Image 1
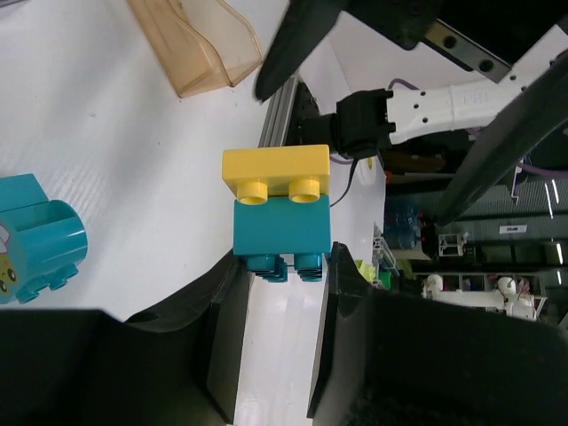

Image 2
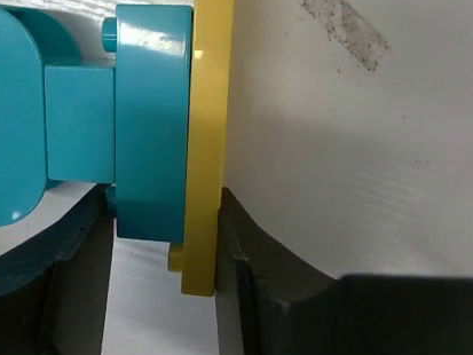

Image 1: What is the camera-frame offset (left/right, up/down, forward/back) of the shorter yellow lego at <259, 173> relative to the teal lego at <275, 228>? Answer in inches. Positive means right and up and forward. [-0.2, 0.7, -0.4]
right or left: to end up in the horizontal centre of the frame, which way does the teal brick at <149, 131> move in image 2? right
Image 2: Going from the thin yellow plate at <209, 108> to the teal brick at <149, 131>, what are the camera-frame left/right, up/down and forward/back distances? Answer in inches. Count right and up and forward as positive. [-0.6, -0.2, 0.1]
